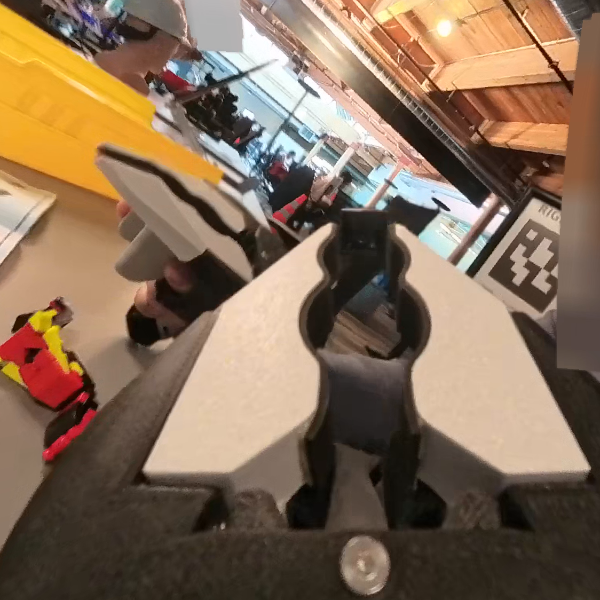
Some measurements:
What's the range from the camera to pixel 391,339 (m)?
About 4.393 m
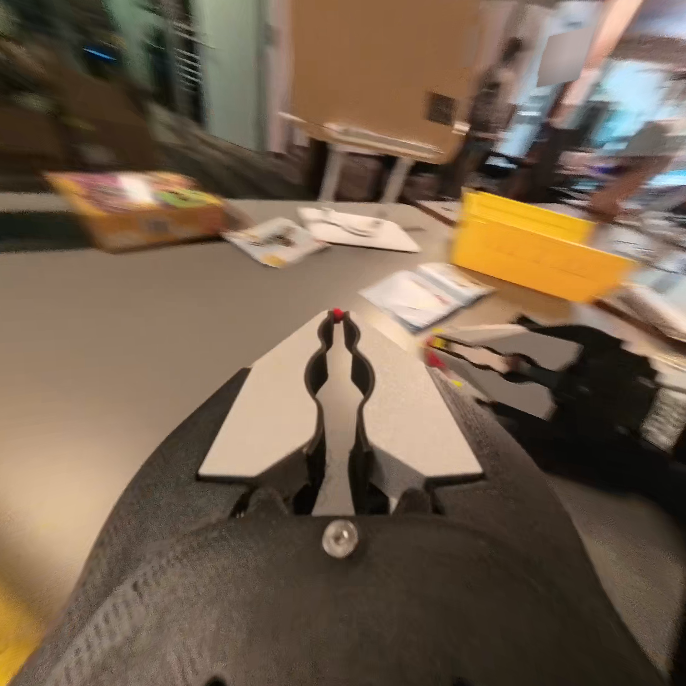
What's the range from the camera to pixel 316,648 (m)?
About 0.039 m
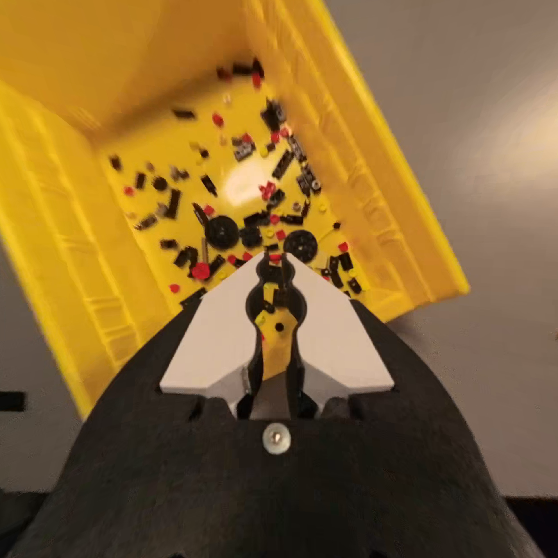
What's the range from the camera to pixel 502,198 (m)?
About 0.217 m
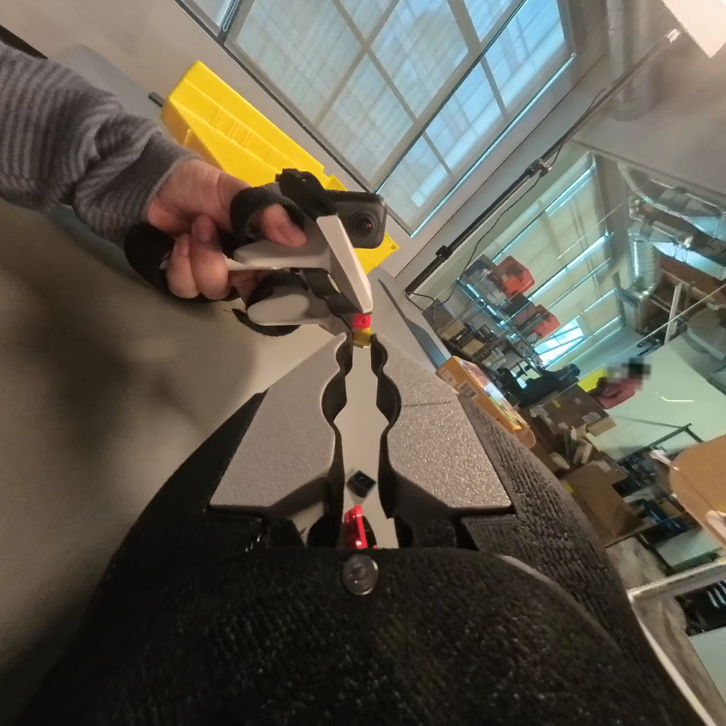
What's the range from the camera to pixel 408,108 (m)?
About 2.653 m
